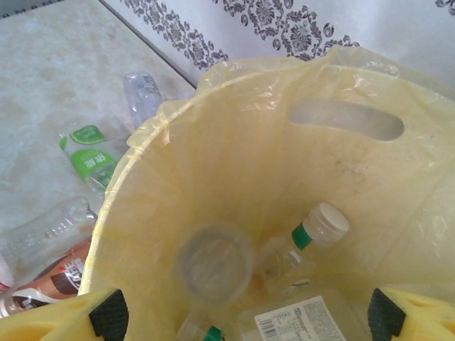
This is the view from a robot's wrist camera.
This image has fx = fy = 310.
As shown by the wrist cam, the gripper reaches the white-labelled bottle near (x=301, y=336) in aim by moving down.
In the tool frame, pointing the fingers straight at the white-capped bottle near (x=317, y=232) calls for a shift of 7.1 cm to the right and 10.2 cm down.
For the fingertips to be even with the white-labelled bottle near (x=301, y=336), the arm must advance 12.9 cm.
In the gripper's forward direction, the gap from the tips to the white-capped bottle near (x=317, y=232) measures 19.1 cm.
